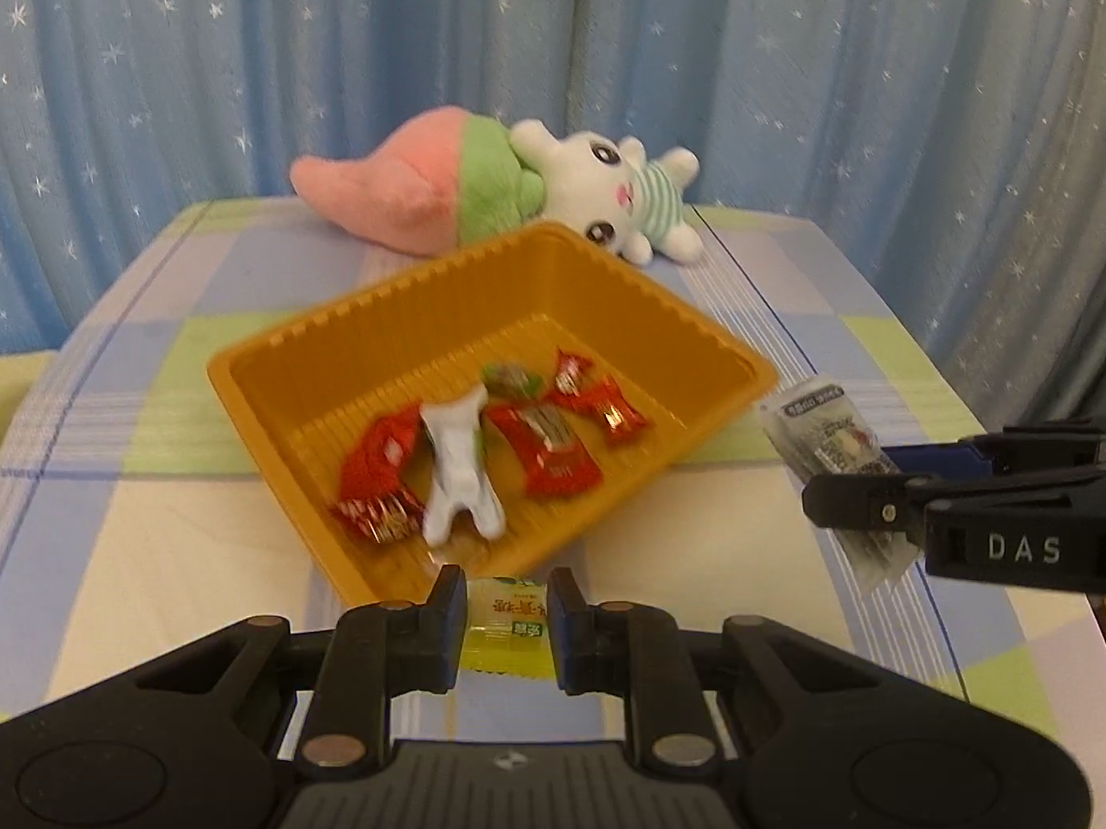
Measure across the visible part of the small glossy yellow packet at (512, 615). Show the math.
Physical size ≈ 2.4 cm
Edge pixels: (506, 675), (516, 579)
Size in the image = √((516 − 506)² + (675 − 579)²) = 97 px
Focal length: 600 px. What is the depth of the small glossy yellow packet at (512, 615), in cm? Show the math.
Depth = focal length × physical size ÷ size in the image = 600 × 2.4 ÷ 97 = 14.8 cm
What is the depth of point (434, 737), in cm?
25.4
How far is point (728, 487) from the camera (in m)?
0.358
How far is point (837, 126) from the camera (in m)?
0.686
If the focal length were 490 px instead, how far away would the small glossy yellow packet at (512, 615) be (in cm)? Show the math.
Depth = focal length × physical size ÷ size in the image = 490 × 2.4 ÷ 97 = 12.1 cm
